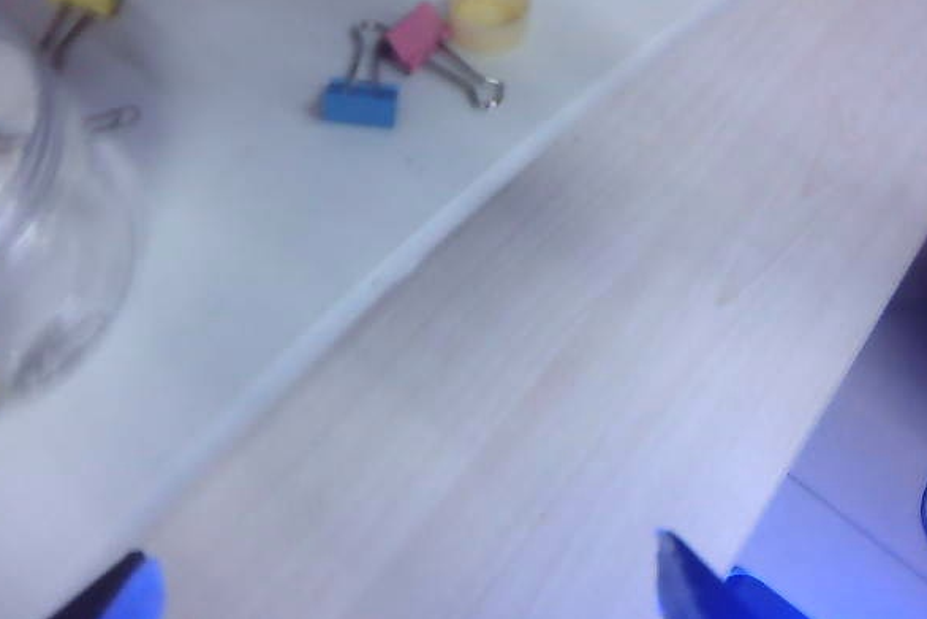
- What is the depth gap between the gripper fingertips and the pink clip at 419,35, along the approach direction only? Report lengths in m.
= 0.217
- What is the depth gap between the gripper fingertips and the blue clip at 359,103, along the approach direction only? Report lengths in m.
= 0.188
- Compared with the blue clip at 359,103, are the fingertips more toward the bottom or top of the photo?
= Bottom.
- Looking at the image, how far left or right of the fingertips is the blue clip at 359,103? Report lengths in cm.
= left: 3.3
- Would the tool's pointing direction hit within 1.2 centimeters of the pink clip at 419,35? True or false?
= False.
